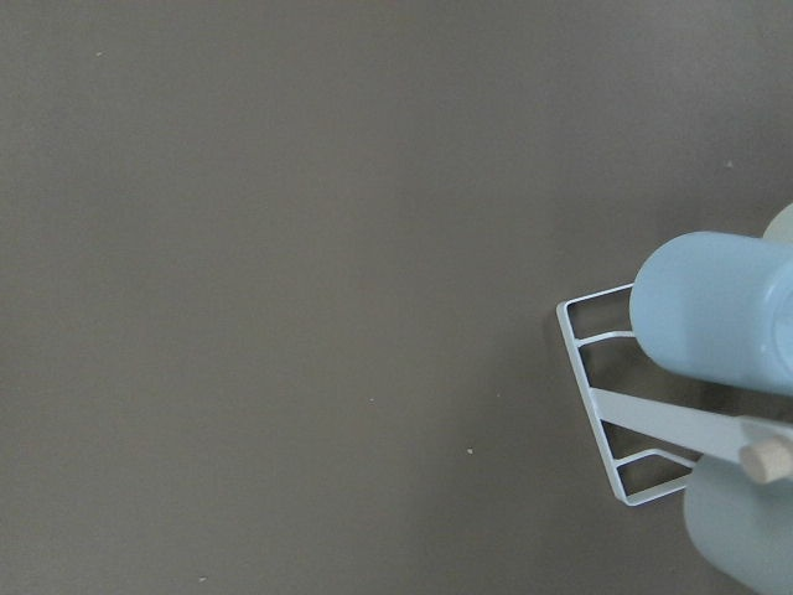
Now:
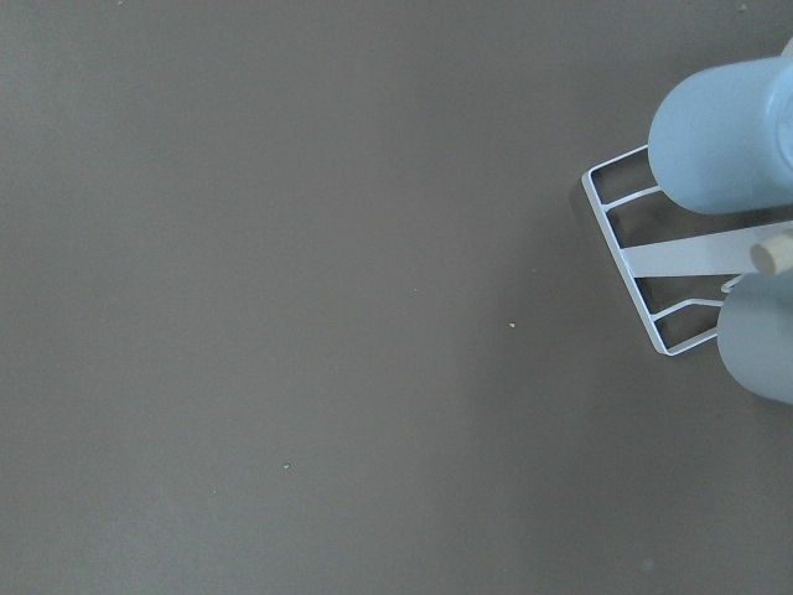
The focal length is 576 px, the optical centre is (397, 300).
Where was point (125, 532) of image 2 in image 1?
out of view
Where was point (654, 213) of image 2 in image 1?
[626, 354]
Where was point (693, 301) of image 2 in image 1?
[656, 452]
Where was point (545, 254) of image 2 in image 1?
[513, 381]
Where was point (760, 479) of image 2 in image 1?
out of view
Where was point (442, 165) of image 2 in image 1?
[419, 273]
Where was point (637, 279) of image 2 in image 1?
[604, 422]
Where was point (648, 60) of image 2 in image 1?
[634, 201]
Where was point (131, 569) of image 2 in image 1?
out of view
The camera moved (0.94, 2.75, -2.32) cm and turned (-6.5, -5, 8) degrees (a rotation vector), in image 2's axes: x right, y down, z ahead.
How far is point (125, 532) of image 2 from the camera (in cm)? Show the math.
Same point in image 1: out of view, so can't triangulate
Depth ≈ 38.6 cm
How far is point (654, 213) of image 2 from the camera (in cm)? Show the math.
Same point in image 1: (626, 354)
Lens distortion: small
Corrected for the turn = (626, 354) rotated by (6.5, 5, -8) degrees = (687, 252)
Parallax in y = 252 - 213 = 39 px
Pixels from centre = 252 - 300 = -48 px
Depth = (focal length * move down - pixels from centre * move ahead) / parallax = (576 * 2.75 - (-48) * (-2.32)) / 39 = (1584 - 111.36) / 39 = 1472.64 / 39 = 37.8 cm
